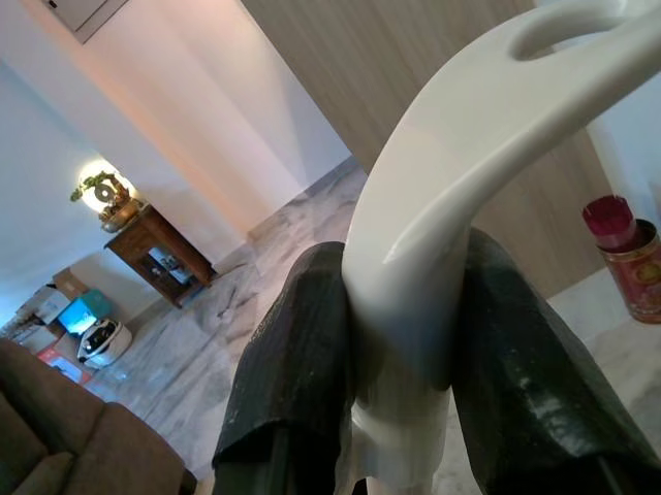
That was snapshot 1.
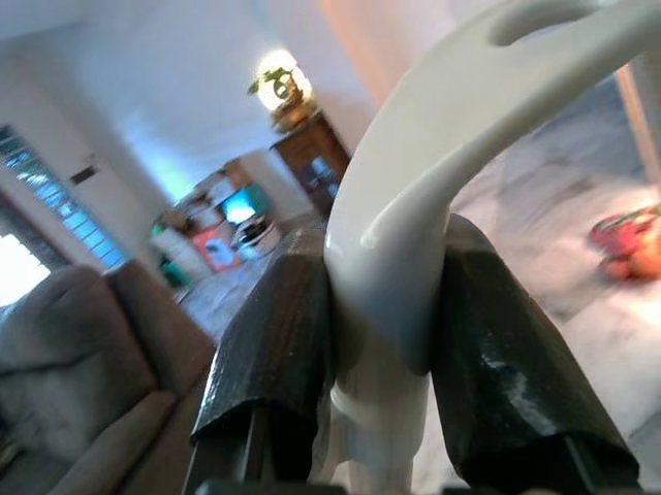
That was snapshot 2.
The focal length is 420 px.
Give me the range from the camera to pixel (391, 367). About 78 mm.
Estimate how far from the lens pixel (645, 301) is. About 1051 mm.
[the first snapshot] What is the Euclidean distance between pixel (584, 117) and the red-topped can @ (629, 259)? About 931 mm.
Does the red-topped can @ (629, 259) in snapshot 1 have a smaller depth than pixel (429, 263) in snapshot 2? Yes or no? No.
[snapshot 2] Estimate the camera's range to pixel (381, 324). About 70 mm.
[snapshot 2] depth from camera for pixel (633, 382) About 933 mm.
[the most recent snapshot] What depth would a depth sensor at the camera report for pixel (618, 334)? About 1023 mm.
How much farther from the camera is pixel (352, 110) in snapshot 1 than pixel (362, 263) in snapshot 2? 817 mm.
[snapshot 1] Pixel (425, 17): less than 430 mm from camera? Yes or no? No.
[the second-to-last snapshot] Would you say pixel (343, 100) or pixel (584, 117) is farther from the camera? Pixel (343, 100).
